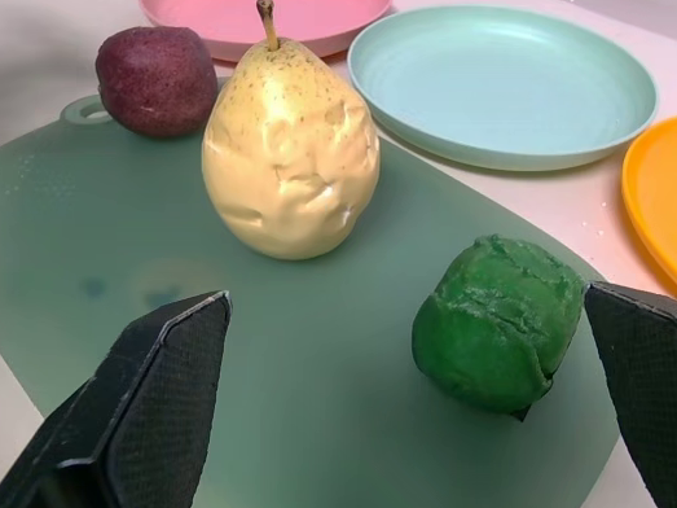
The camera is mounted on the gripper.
Please tell me the depth of pixel <495, 51> as seen from the camera. I need it in mm. Number only.
Answer:
380
Please tell me the depth of pixel <247, 65> as seen from the camera. I need it in mm. Number only.
Answer:
184
Please tell me the depth of pixel <365, 58> as seen from the camera. I need it in mm. Number only.
Answer:
361
Please tell me the depth of pixel <62, 189> as seen from the camera. I need it in mm. Number only.
Answer:
262
Please tell me the depth of pixel <519, 246> as seen from the camera. I need it in mm. Number only.
Answer:
169
Please tell me the depth of pixel <646, 427> as seen from the camera. I need it in mm. Number only.
Answer:
77
Depth reading at pixel <508, 363> in mm? Number only.
Answer:
155
